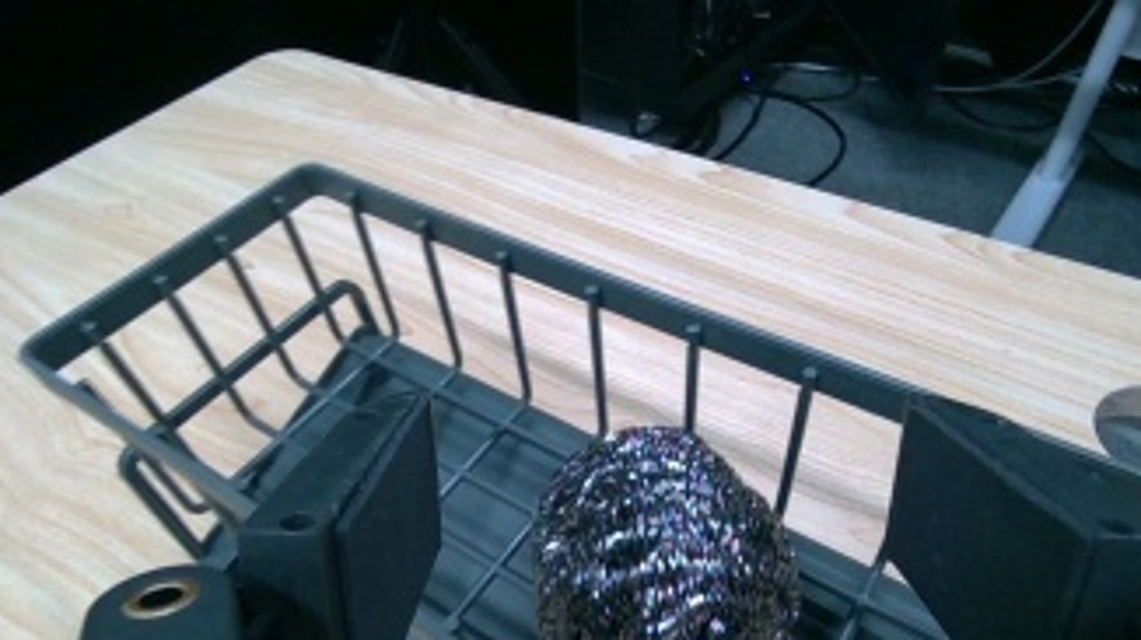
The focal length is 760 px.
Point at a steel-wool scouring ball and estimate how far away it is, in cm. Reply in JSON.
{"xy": [670, 596], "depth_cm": 13.3}
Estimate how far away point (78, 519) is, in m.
0.27
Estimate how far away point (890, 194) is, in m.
1.44
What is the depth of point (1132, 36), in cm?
119.0
